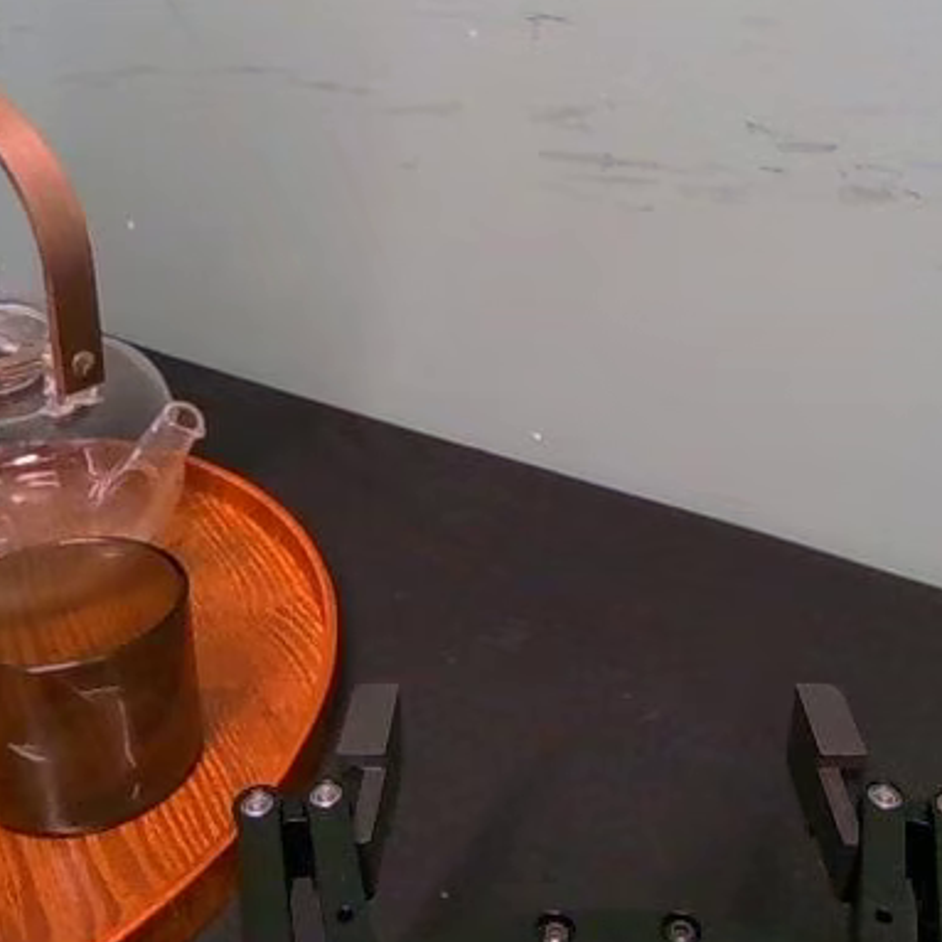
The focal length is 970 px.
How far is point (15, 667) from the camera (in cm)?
24.3
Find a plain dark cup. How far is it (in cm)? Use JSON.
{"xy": [57, 618], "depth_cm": 29.7}
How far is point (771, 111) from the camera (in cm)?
39.8
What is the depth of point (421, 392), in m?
0.535
